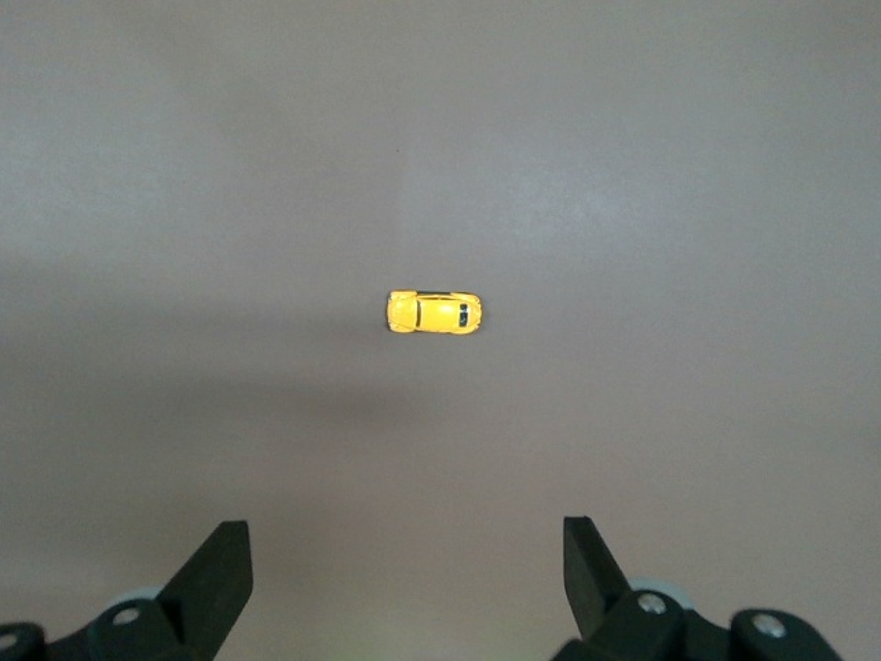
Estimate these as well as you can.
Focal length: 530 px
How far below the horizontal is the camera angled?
82°
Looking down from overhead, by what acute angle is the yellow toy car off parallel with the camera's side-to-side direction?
2°
